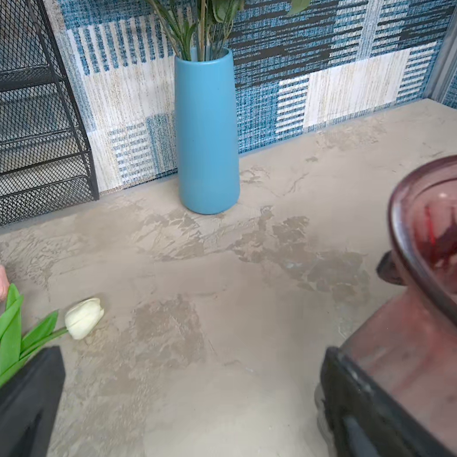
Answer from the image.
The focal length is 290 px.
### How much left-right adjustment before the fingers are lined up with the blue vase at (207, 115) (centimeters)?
2.7 centimeters to the right.

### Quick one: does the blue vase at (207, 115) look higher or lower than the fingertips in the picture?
Higher.

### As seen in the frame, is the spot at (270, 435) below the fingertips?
Yes.

